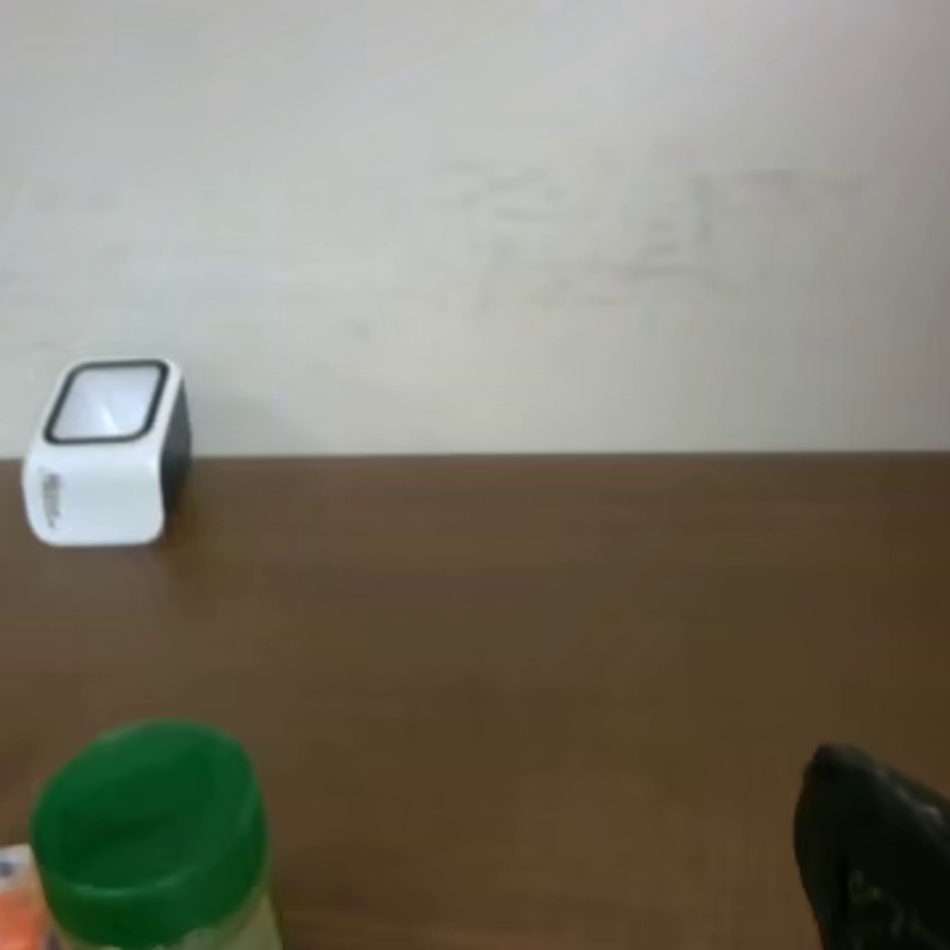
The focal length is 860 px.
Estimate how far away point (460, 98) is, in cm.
54.6
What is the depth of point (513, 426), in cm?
64.1
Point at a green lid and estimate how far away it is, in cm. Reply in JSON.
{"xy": [146, 816], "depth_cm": 24.4}
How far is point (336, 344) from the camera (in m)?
0.63
